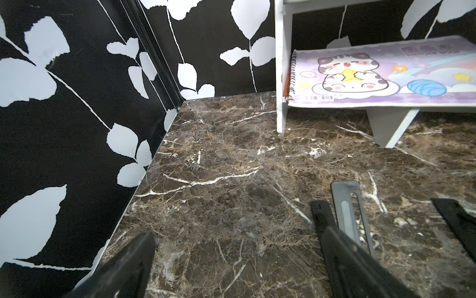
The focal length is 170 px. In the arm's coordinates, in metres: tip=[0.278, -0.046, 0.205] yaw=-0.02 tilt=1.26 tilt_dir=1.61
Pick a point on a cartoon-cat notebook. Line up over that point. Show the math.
Cartoon-cat notebook: at (422, 72)
Where the gripper would land: (258, 288)
Error right in the image ≈ 0.281 m
Error up in the image ≈ 0.220 m
Image right, in the arm's axes = (cos(yaw), sin(yaw)) = (cos(-0.02), sin(-0.02)) = (1.000, -0.020)
Image up, in the arm's axes = (-sin(yaw), cos(yaw)) = (0.020, 1.000)
Move = error right × image right + error up × image up = 0.281 × (1.000, -0.020) + 0.220 × (0.020, 1.000) = (0.285, 0.214) m
Goal = tip + move = (0.278, -0.046) + (0.285, 0.214) = (0.563, 0.168) m
Distance to move = √(0.285² + 0.214²) = 0.356 m
Already lined up (within 0.02 m)? 0.356 ≥ 0.02, so no
